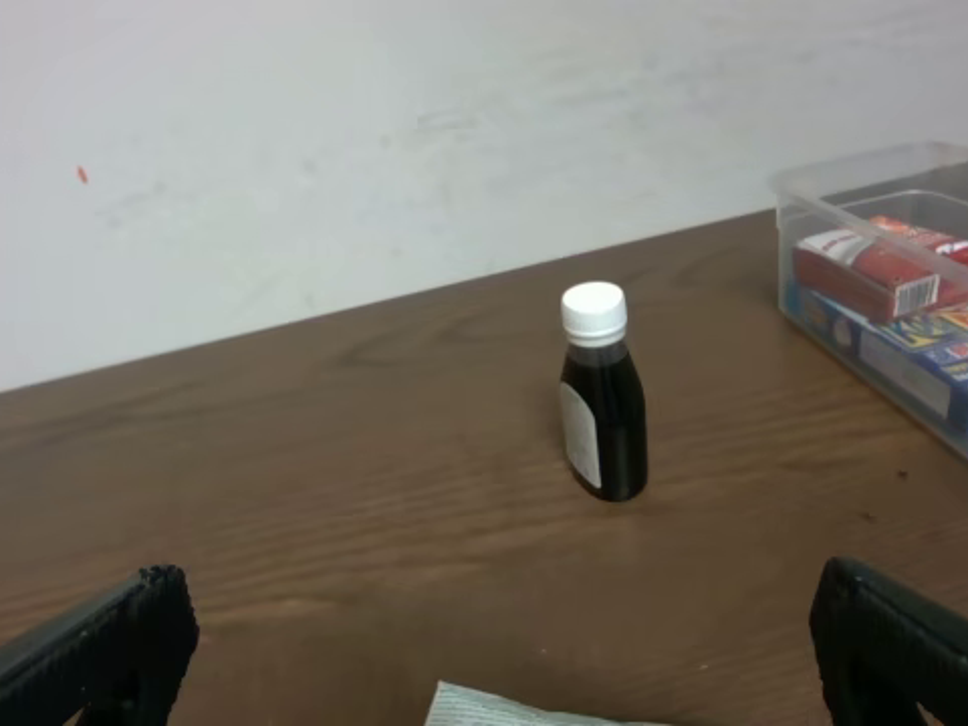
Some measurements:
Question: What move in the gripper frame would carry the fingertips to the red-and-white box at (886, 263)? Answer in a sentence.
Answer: Move the gripper 21.2 cm to the right, 3.2 cm down and 26.3 cm forward.

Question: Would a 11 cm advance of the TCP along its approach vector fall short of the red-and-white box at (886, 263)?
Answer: Yep.

